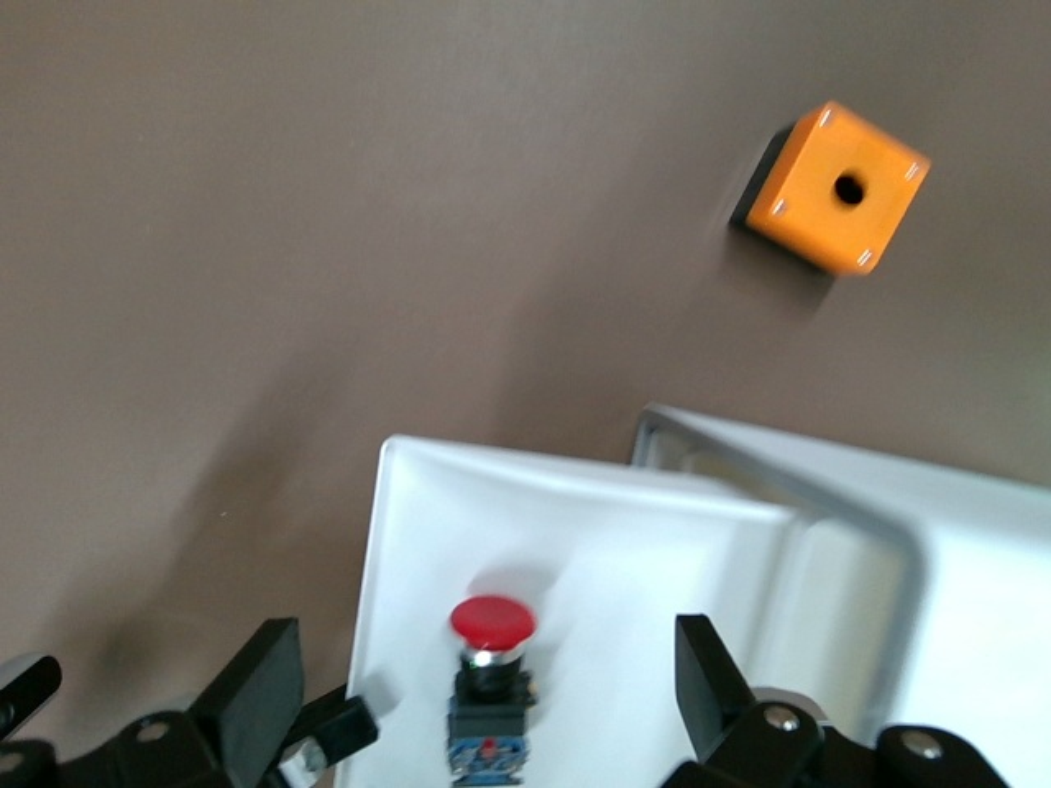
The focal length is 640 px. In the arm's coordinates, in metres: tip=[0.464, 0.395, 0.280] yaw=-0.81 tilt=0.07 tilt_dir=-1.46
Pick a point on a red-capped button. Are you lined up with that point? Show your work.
Red-capped button: at (490, 623)
Going straight down, the gripper lands at: (486, 498)
Gap right in the image ~ 0.001 m
Gap up in the image ~ -0.052 m
Image right, in the arm's axes = (cos(yaw), sin(yaw)) = (cos(-0.81), sin(-0.81)) = (0.689, -0.724)
Image up, in the arm's axes = (-sin(yaw), cos(yaw)) = (0.724, 0.689)
Move = gap right * image right + gap up * image up = 0.001 * (0.689, -0.724) + (-0.052) * (0.724, 0.689) = (-0.037, -0.037) m
Target = tip + move = (0.464, 0.395) + (-0.037, -0.037) = (0.427, 0.358) m
Length of the move = sqrt((-0.037)**2 + (-0.037)**2) = 0.052 m
Lined up (within 0.02 m)? 0.052 >= 0.02, so no
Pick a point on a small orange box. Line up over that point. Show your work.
Small orange box: at (830, 192)
Going straight down, the gripper lands at: (486, 498)
Gap right in the image ~ 0.210 m
Gap up in the image ~ 0.144 m
Image right, in the arm's axes = (cos(yaw), sin(yaw)) = (cos(-0.81), sin(-0.81)) = (0.689, -0.724)
Image up, in the arm's axes = (-sin(yaw), cos(yaw)) = (0.724, 0.689)
Move = gap right * image right + gap up * image up = 0.210 * (0.689, -0.724) + 0.144 * (0.724, 0.689) = (0.249, -0.053) m
Target = tip + move = (0.464, 0.395) + (0.249, -0.053) = (0.713, 0.342) m
Length of the move = sqrt(0.249**2 + (-0.053)**2) = 0.255 m
Lined up before moving (within 0.02 m)? 0.255 >= 0.02, so no
